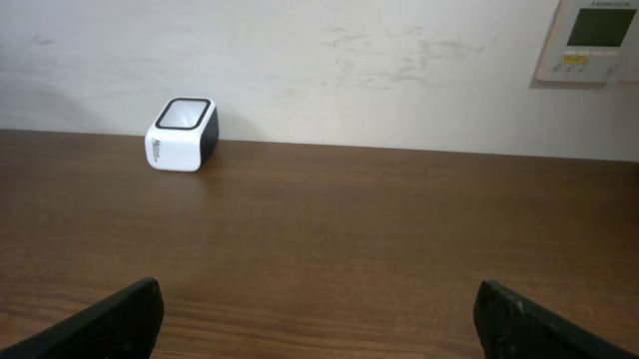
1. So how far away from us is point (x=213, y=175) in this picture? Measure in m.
0.520 m
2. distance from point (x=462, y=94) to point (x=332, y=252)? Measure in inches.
15.7 in
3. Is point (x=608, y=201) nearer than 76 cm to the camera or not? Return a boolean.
true
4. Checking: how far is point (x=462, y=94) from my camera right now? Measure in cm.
57.5 cm
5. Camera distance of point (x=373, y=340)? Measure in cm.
27.0 cm
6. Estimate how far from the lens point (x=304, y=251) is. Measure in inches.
14.3 in
